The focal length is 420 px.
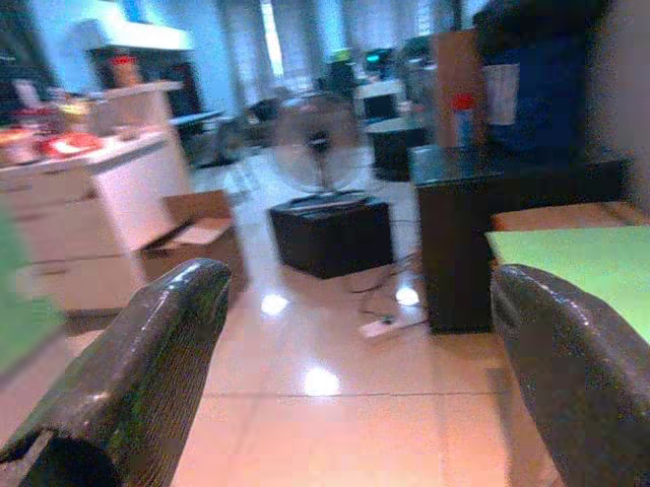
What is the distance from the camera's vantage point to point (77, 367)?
6.2 centimetres

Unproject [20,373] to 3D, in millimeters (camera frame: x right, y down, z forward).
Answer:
(-416, 174, 556)

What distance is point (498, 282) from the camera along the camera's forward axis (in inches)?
4.01

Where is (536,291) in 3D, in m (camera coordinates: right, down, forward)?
(0.043, 0.009, 0.084)

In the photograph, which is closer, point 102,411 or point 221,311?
point 102,411

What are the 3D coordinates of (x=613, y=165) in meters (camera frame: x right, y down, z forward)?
(0.688, -0.193, 0.987)

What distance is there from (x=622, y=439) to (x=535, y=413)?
0.080 feet

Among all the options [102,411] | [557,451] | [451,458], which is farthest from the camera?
[451,458]

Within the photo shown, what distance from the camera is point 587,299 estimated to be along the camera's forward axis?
0.077m

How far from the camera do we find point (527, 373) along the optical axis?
87 mm

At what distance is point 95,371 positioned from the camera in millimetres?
60

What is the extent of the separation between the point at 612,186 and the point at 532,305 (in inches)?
44.82

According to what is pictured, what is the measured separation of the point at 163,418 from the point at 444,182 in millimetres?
1062

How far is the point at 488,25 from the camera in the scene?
3.521 ft

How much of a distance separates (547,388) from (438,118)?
1.376 meters

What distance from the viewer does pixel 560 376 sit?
0.075 m

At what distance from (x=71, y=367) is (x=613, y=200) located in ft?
4.003

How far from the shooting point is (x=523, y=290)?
0.292 feet

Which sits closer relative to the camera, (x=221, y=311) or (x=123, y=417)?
(x=123, y=417)

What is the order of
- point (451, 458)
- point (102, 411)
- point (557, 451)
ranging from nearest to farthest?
point (102, 411) < point (557, 451) < point (451, 458)

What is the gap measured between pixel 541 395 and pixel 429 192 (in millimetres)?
1028

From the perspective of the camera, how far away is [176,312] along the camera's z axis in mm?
74
